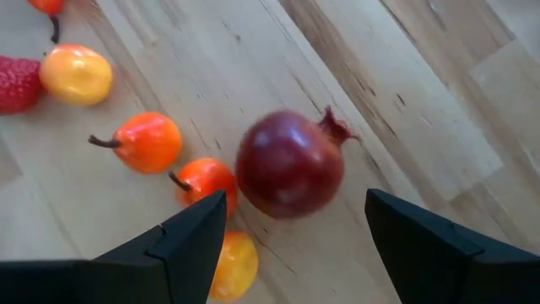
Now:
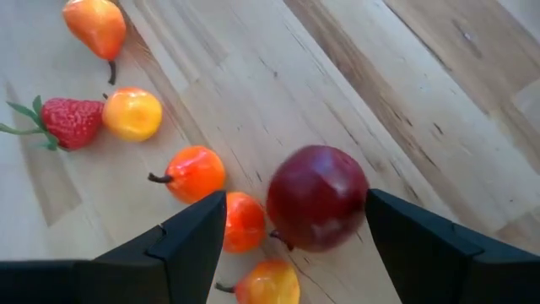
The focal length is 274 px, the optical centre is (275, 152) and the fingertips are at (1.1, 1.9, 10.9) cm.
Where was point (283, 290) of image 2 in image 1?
[241, 260]
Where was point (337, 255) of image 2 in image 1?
[296, 225]
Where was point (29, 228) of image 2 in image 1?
out of view
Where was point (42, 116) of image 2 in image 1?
out of view
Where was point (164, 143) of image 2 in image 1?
[115, 108]
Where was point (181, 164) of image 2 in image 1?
[132, 129]
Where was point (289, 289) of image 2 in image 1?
[247, 259]
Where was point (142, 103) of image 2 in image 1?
[88, 62]
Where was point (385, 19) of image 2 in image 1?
out of view
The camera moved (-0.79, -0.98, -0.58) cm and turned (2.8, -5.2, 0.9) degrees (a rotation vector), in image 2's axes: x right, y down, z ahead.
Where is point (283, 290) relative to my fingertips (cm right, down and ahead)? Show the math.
In image 1: (241, 260)
Lens distortion: small
With the camera's turn undone = (241, 260) rotated by (-2.8, 5.2, -0.9) degrees = (267, 275)
Disparity in x = 267 - 283 = -16 px
Pixels from centre = 267 - 275 = -8 px
Depth = (focal length * move right - pixels from centre * move ahead) / disparity = (274 * (-0.79) - (-8) * (-0.58)) / (-16) = (-216.46 - 4.64) / (-16) = -221.1 / (-16) = 13.8 cm
Right of the camera = (x - centre x) * depth / focal length = (283 - 275) * 13.8 / 274 = 0.4 cm
Down from the camera = (y - centre y) * depth / focal length = (290 - 152) * 13.8 / 274 = 7.0 cm
Offset = (right, down, depth) - fingertips = (0.4, 7.0, 13.8) - (1.1, 1.9, 10.9) = (-0.7, 5.1, 2.9) cm
Would closing now pinch that exact spot? no
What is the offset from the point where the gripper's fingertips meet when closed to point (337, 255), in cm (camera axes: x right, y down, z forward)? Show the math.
In image 1: (296, 225)
Lens distortion: small
With the camera's turn undone = (296, 225) rotated by (-2.8, 5.2, -0.9) degrees = (323, 240)
Disparity in y = 240 - 255 = -15 px
Pixels from centre = 240 - 152 = 88 px
Depth = (focal length * move down - pixels from centre * move ahead) / disparity = (274 * (-0.98) - 88 * (-0.58)) / (-15) = (-268.52 - (-51.04)) / (-15) = -217.48 / (-15) = 14.5 cm
Right of the camera = (x - centre x) * depth / focal length = (337 - 275) * 14.5 / 274 = 3.3 cm
Down from the camera = (y - centre y) * depth / focal length = (255 - 152) * 14.5 / 274 = 5.5 cm
Offset = (right, down, depth) - fingertips = (3.3, 5.5, 14.5) - (1.1, 1.9, 10.9) = (2.2, 3.6, 3.6) cm
Would closing now pinch that exact spot? no
